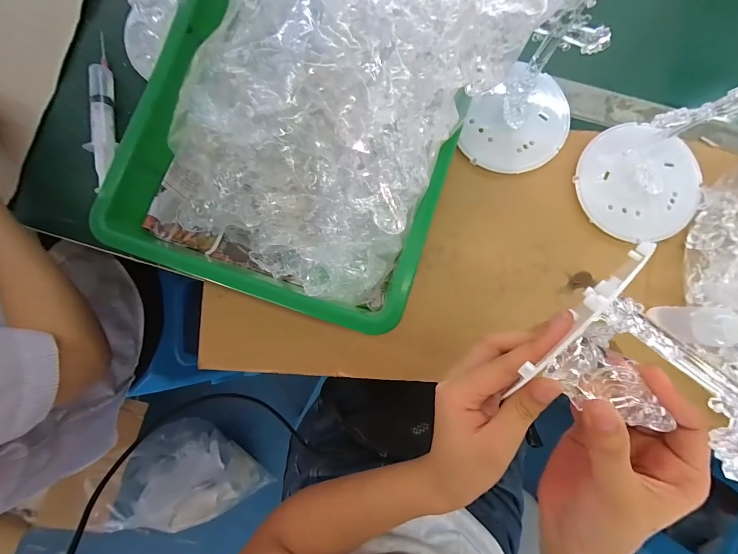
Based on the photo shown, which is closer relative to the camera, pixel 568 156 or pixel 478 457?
pixel 478 457

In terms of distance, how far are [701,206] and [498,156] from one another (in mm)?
219

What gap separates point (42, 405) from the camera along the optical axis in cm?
29.4

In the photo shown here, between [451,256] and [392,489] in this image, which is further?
[451,256]

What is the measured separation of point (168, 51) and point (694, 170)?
1.741 feet

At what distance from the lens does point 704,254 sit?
33.2 cm

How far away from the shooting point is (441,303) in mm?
351

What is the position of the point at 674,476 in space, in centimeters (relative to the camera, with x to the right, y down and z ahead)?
(16.8, 10.9, 17.7)

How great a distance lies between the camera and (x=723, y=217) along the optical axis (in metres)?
0.33

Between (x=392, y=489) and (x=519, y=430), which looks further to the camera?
(x=392, y=489)

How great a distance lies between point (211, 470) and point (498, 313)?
95.8cm

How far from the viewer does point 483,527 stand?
406mm

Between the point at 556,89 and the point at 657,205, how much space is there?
6.51 inches

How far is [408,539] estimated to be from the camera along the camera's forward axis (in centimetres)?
34.7

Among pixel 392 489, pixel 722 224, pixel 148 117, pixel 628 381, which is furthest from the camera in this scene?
pixel 722 224

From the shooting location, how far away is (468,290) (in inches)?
13.74

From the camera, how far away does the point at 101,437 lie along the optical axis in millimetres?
500

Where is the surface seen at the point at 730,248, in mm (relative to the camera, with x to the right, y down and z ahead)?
(360, -28, 320)

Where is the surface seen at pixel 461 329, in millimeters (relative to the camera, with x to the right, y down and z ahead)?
(101, 57, 348)

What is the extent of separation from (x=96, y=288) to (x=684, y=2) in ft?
2.83

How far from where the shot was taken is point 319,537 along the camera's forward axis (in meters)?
0.27

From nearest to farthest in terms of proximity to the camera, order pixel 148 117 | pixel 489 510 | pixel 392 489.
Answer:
pixel 392 489 → pixel 148 117 → pixel 489 510

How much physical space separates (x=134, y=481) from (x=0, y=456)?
72.7 cm
